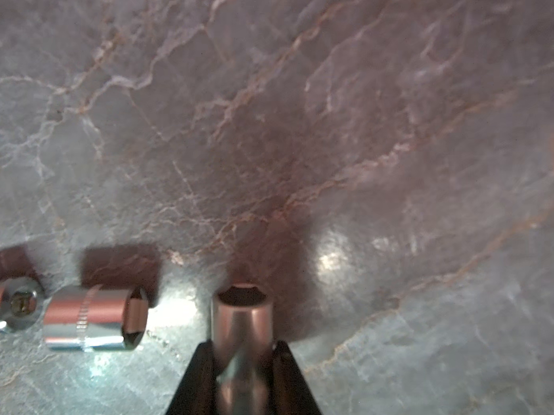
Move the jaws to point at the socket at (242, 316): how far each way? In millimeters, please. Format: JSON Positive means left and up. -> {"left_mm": 0, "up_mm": 26}
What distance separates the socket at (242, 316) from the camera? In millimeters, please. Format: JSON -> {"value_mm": 79}
